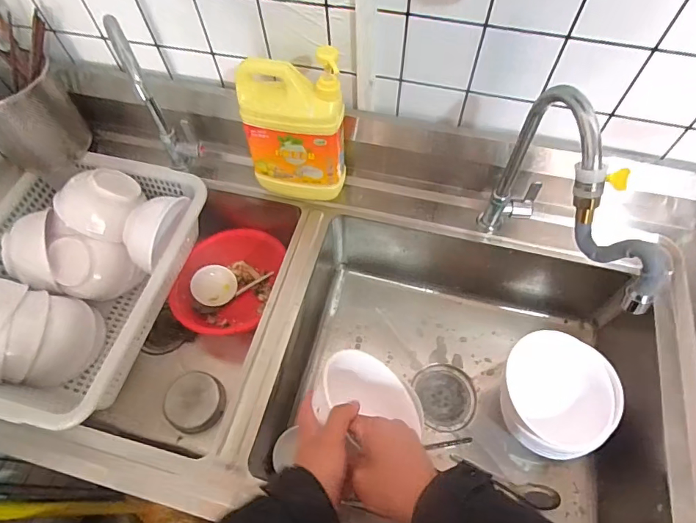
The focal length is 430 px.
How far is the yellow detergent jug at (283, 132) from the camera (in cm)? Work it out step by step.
Endpoints: (323, 45), (323, 201)
Physical size ~ 22.6 cm
Size in the image = 201 - 45 = 156 px
Depth = focal length * physical size / size in the image = 430 * 22.6 / 156 = 62.3 cm
